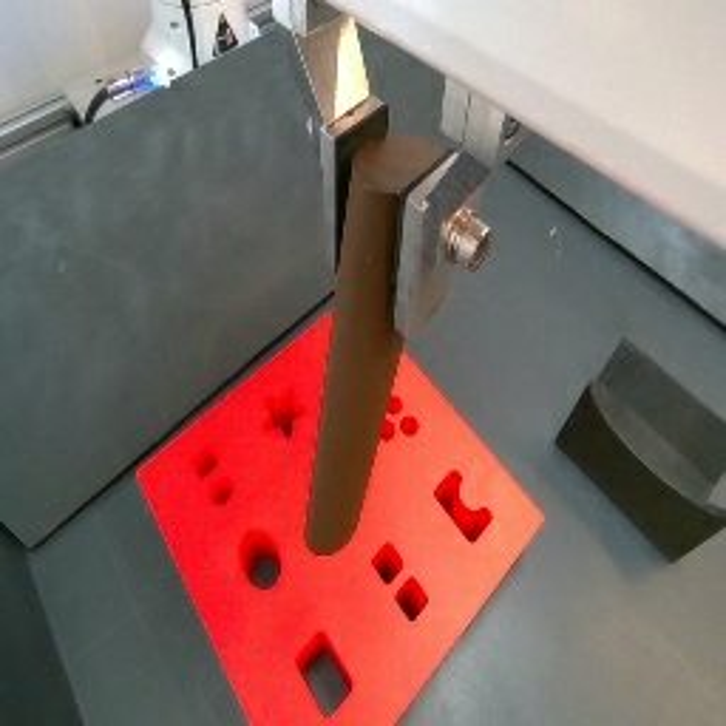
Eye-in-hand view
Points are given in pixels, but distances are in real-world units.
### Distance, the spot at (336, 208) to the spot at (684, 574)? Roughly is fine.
0.40 metres

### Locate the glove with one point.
can't see any glove

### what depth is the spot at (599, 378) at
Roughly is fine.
0.45 metres

